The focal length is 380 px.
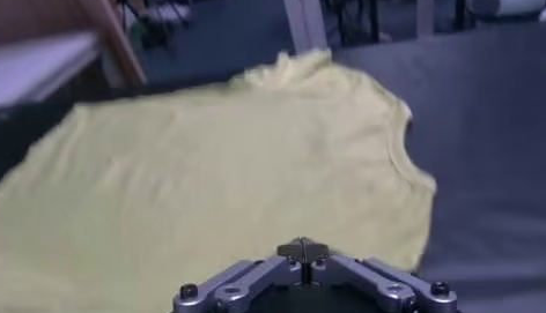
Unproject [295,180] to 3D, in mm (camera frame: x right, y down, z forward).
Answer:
(27, 28, 444)

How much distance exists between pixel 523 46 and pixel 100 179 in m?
0.67

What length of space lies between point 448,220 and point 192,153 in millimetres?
357

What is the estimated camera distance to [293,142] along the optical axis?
1.682 feet

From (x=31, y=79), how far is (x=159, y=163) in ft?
2.86

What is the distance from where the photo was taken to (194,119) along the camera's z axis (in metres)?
0.65

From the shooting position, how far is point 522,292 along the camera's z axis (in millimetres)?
273

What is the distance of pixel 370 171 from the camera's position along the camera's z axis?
426 mm

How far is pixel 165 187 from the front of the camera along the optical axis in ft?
1.65

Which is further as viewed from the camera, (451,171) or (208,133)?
(208,133)

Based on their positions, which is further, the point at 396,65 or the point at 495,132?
the point at 396,65

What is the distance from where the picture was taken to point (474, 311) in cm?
27.2

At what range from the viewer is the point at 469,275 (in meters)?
0.29

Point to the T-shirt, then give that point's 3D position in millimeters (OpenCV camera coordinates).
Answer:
(201,195), at (-86, 48, 467)

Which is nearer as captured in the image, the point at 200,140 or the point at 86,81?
the point at 200,140

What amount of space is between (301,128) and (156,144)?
0.772 feet

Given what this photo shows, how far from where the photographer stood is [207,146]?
0.56 metres

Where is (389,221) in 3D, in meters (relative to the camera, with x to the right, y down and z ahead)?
(0.110, 0.061, 0.357)
